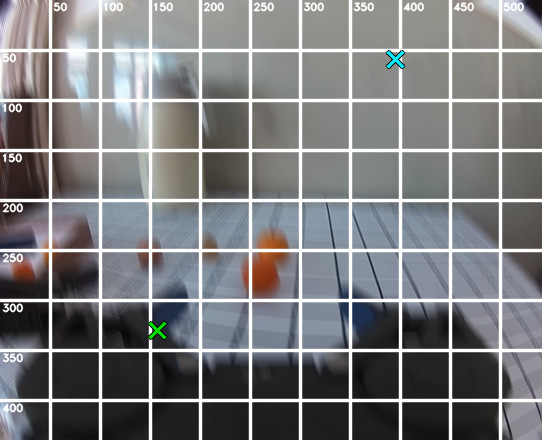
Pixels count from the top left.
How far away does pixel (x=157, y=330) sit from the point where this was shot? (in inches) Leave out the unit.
2.7
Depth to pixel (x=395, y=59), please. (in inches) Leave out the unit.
15.3
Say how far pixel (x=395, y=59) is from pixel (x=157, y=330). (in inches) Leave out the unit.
23.1
